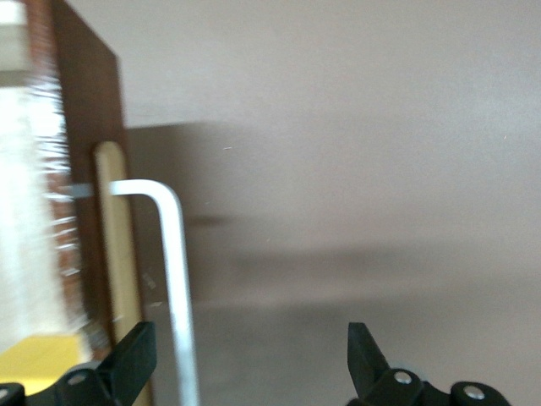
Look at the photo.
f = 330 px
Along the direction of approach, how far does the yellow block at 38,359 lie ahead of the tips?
0.013 m.
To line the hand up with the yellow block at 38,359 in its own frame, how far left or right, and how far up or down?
0.119 m left / 0.024 m down.
